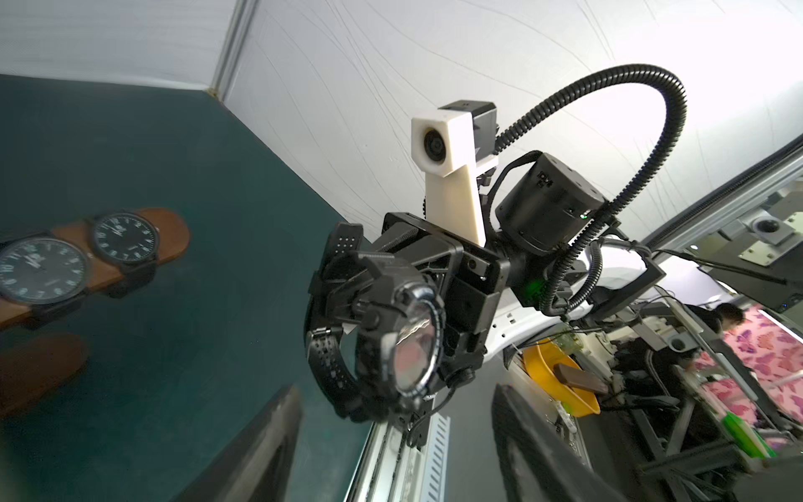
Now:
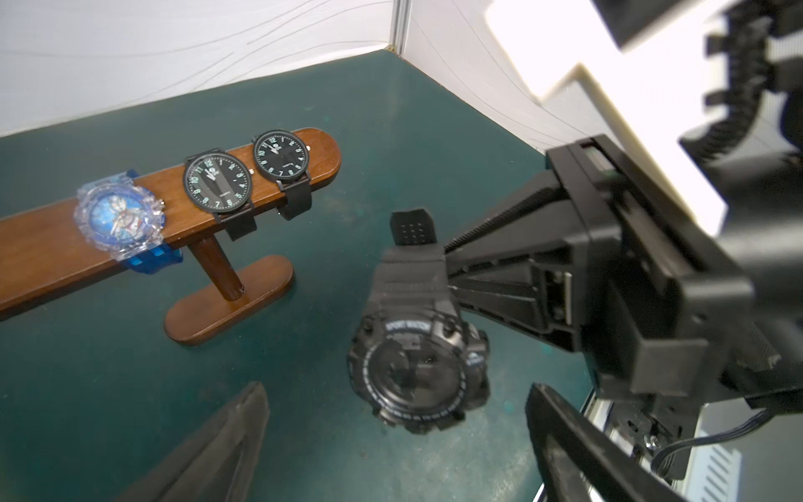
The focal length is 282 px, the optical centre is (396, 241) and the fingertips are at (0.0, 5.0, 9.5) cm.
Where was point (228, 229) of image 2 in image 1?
[41, 319]
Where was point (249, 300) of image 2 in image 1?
[15, 397]
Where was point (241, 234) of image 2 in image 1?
[51, 320]
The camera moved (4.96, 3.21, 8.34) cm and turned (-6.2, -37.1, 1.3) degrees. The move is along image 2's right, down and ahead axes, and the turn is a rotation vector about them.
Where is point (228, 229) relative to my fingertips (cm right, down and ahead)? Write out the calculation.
Same point in image 1: (41, 319)
Lens distortion: small
Without the rotation = (41, 319) rotated by (6.2, 37.1, -1.3) degrees = (327, 268)
Parallax in x = 327 − 228 = 99 px
Pixels from centre = 327 − 396 = -69 px
Depth = (focal length × move right − pixels from centre × move ahead) / parallax = (282 × 4.96 − (-69) × 8.34) / 99 = (1398.72 − (-575.46)) / 99 = 1974.18 / 99 = 19.9 cm
Right of the camera = (x − centre x) × depth / focal length = (228 − 396) × 19.9 / 282 = -11.9 cm
Down from the camera = (y − centre y) × depth / focal length = (229 − 241) × 19.9 / 282 = -0.8 cm
From the fingertips = (right, down, depth) − fingertips = (-11.9, -0.8, 19.9) − (0.0, 5.0, 9.5) = (-11.9, -5.8, 10.4) cm
Between the fingers? no
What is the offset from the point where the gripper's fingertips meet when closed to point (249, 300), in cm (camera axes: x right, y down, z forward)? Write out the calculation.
Same point in image 1: (15, 397)
Lens distortion: small
Without the rotation = (15, 397) rotated by (6.2, 37.1, -1.3) degrees = (320, 313)
Parallax in x = 320 − 249 = 71 px
Pixels from centre = 320 − 396 = -76 px
Depth = (focal length × move right − pixels from centre × move ahead) / parallax = (282 × 4.96 − (-76) × 8.34) / 71 = (1398.72 − (-633.84)) / 71 = 2032.56 / 71 = 28.6 cm
Right of the camera ≈ -14.9 cm
Down from the camera ≈ 5.6 cm
From the fingertips = (right, down, depth) − fingertips = (-14.9, 5.6, 28.6) − (0.0, 5.0, 9.5) = (-14.9, 0.6, 19.1) cm
Between the fingers? no
